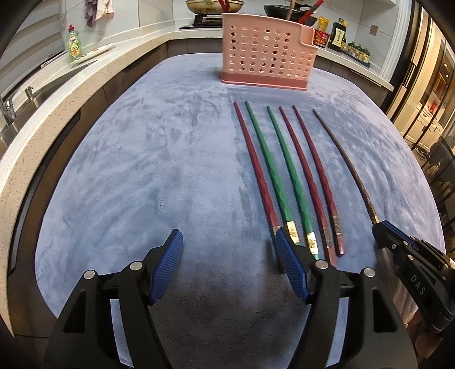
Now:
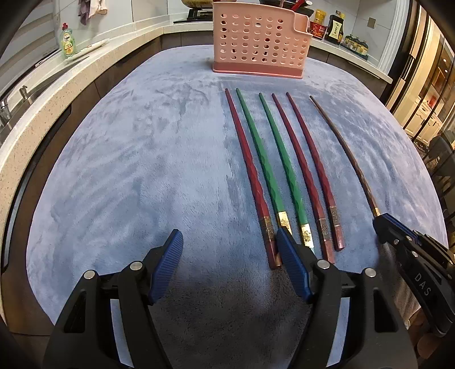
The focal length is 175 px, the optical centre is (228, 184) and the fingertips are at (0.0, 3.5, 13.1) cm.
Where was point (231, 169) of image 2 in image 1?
[243, 181]
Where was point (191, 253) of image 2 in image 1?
[208, 259]
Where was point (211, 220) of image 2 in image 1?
[226, 228]
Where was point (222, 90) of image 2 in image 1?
[231, 102]
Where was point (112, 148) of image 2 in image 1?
[126, 157]
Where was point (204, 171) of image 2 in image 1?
[219, 182]
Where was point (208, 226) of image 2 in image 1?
[223, 235]
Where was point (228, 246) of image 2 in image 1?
[241, 252]
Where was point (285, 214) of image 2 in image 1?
[293, 223]
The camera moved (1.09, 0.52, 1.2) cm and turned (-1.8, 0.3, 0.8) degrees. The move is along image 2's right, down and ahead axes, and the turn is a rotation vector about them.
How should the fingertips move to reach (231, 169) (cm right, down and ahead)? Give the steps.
Same point in image 1: (243, 181)
Lens distortion: small
Without the rotation = (243, 181) rotated by (1.8, -0.3, -0.8) degrees = (242, 175)
Disparity in x = 242 - 231 = 11 px
Pixels from centre = 242 - 228 = 14 px
Depth = (focal length * move right - pixels from centre * move ahead) / disparity = (175 * 1.09 - 14 * 1.2) / 11 = (190.75 - 16.8) / 11 = 173.95 / 11 = 15.8 cm
Right of the camera = (x - centre x) * depth / focal length = (231 - 228) * 15.8 / 175 = 0.3 cm
Down from the camera = (y - centre y) * depth / focal length = (169 - 184) * 15.8 / 175 = -1.4 cm
From the fingertips = (right, down, depth) - fingertips = (0.3, -1.4, 15.8) - (0.0, 3.5, 13.1) = (0.3, -4.9, 2.7) cm
Between the fingers? no
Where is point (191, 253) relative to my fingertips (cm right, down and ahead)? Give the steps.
Same point in image 1: (208, 259)
Lens distortion: too large to triangulate
Depth ~ 11.5 cm
Right of the camera ~ -2.6 cm
Down from the camera ~ 4.9 cm
From the fingertips = (right, down, depth) - fingertips = (-2.6, 4.9, 11.5) - (0.0, 3.5, 13.1) = (-2.6, 1.4, -1.6) cm
Between the fingers? maybe
